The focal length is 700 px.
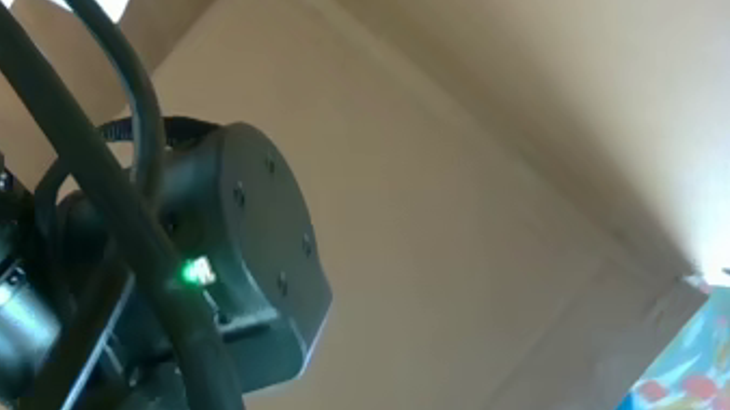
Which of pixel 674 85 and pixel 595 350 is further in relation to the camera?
pixel 595 350

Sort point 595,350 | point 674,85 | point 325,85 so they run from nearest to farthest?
point 674,85, point 325,85, point 595,350

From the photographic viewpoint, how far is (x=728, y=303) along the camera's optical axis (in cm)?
262.7

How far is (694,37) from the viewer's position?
1.883 feet

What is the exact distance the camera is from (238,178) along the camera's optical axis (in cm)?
17.8

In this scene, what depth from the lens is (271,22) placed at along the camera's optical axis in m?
0.937

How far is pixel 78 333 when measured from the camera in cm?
10.3

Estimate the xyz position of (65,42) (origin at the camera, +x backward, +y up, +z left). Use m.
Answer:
(-0.619, 0.152, 0.276)

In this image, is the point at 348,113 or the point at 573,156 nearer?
the point at 573,156

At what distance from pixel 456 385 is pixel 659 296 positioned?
300 millimetres

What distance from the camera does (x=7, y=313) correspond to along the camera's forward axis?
0.188 m

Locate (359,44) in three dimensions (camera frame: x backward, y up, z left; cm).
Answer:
(-95.6, 21.4, 1.1)

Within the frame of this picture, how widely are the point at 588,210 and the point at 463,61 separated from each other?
29.3 cm

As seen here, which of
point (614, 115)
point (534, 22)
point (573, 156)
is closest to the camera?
point (534, 22)

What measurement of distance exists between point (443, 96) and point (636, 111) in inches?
12.11

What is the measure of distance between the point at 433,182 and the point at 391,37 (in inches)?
7.80

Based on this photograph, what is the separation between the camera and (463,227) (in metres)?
0.983

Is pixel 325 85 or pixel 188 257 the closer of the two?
pixel 188 257

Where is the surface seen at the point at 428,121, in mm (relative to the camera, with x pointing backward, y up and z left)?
(-971, 110, -80)

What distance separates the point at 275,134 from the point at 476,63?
0.898 ft

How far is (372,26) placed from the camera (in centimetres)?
94.5

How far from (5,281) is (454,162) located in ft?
2.711

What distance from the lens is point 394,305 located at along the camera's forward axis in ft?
3.181
